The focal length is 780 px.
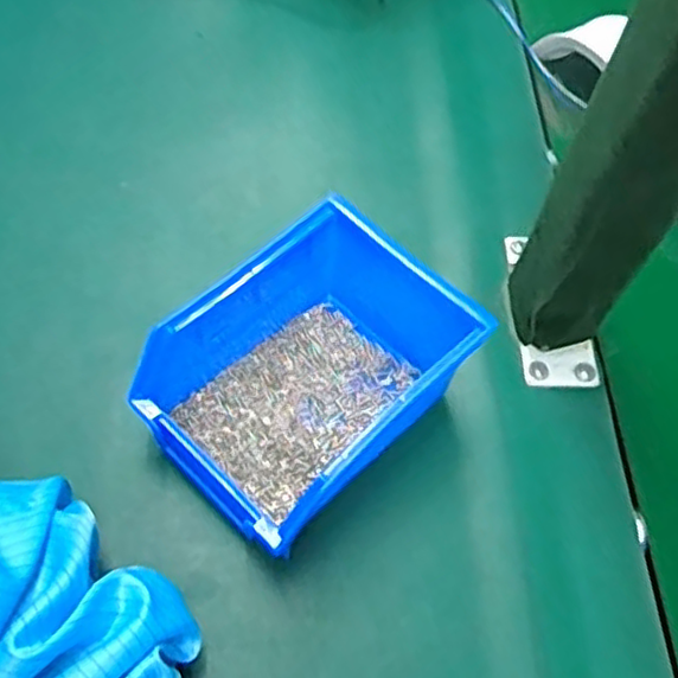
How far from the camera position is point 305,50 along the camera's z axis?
1.793 ft

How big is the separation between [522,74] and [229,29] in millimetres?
206

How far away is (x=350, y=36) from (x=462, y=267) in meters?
0.201

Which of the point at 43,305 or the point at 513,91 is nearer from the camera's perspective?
the point at 43,305

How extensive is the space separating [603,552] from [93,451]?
0.262 meters

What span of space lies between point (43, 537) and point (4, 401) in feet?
0.409

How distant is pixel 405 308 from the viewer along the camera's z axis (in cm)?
42.9

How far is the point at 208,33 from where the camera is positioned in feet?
1.822

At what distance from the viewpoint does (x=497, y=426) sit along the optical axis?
0.414 metres

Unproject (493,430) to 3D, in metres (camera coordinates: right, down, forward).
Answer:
(0.081, 0.048, 0.413)

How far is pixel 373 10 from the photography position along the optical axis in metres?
0.570

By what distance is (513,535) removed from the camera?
1.264 feet

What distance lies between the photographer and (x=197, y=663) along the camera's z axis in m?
0.344

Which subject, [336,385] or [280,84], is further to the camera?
[280,84]

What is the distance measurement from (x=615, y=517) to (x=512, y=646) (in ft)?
0.292

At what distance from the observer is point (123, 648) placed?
0.285 m

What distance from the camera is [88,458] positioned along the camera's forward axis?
1.289 ft

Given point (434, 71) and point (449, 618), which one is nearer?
point (449, 618)

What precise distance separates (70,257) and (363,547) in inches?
9.43

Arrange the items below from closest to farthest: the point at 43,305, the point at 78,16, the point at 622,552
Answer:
the point at 622,552
the point at 43,305
the point at 78,16

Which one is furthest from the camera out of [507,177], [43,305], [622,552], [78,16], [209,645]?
[78,16]

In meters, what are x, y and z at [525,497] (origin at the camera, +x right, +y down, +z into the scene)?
(0.094, 0.080, 0.396)

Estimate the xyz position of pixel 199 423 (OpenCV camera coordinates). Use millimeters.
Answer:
(-69, 42, 382)
